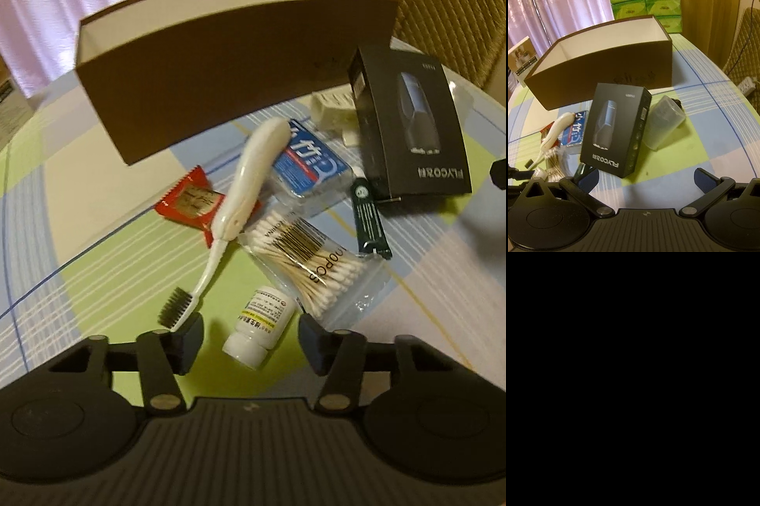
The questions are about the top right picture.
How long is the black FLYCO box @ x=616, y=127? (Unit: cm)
12.6
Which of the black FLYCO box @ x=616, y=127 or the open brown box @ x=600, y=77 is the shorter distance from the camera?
black FLYCO box
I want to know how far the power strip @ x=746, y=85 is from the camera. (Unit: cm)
57.5
